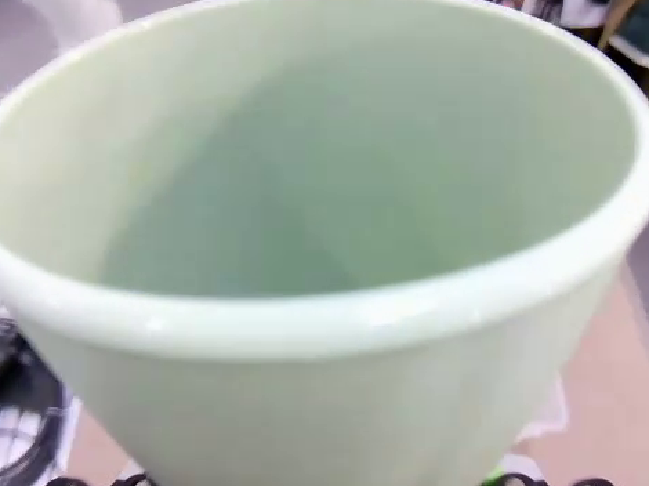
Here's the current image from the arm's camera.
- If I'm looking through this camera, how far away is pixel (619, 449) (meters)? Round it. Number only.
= 0.42
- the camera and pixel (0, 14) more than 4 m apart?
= No.
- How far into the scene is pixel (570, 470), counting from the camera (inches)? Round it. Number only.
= 16
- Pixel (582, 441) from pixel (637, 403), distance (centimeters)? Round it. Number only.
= 10
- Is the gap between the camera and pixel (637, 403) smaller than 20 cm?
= No.
